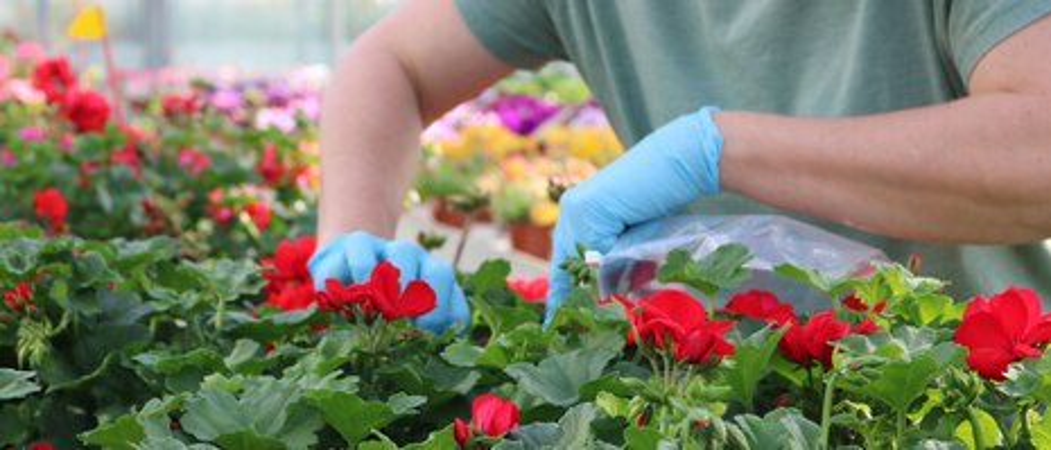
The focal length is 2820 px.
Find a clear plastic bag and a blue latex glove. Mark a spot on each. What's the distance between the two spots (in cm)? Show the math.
Clear plastic bag: at (742, 231), depth ≈ 213.9 cm
Blue latex glove: at (636, 191), depth ≈ 218.2 cm
Difference across the image ≈ 8.5 cm
Depth difference = 218.2 - 213.9 = 4.3 cm
Straight-line distance = sqrt(difference across the image^2 + depth difference^2) = sqrt(8.5^2 + 4.3^2) = 9.5 cm
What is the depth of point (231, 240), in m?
3.03
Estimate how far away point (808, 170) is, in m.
2.13
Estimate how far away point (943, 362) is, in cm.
170.9
